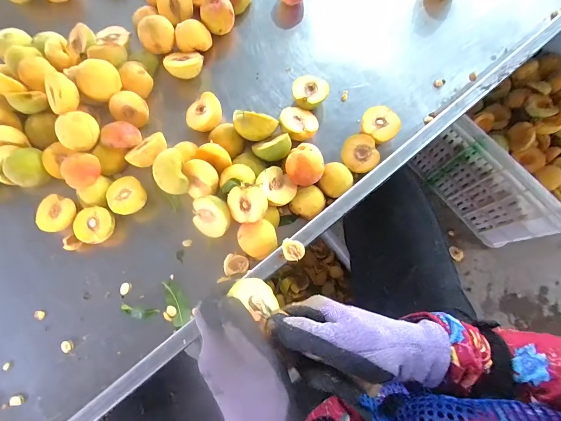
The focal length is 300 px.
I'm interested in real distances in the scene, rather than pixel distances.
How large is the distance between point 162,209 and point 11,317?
0.258m

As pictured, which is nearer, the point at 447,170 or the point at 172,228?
the point at 172,228

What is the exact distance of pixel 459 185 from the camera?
0.788m

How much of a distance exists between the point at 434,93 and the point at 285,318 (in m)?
0.476

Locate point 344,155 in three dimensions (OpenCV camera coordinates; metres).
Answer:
(0.098, -0.084, 0.466)

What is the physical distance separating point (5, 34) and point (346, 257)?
28.10 inches

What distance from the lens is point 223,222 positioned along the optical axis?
0.428 metres

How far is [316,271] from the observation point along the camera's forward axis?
23.81 inches

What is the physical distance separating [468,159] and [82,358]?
838 millimetres

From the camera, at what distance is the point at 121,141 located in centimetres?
46.2

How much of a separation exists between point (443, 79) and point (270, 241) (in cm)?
41.3

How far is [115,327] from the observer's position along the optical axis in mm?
433

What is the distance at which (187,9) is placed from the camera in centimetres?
54.8

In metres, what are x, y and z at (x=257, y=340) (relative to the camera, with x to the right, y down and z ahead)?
(-0.020, 0.110, 0.259)

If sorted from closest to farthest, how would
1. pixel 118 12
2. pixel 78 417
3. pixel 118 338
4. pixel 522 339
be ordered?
1. pixel 522 339
2. pixel 78 417
3. pixel 118 338
4. pixel 118 12

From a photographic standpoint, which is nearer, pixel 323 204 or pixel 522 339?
pixel 522 339

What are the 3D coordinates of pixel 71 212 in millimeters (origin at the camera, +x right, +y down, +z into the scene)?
(-318, 3, 463)

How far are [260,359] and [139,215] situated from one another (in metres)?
0.328

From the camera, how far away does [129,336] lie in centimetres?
43.0

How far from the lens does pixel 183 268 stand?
45.5 cm

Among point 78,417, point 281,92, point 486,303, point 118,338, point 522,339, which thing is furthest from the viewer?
point 486,303

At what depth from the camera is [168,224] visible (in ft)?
1.560

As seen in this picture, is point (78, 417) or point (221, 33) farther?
point (221, 33)
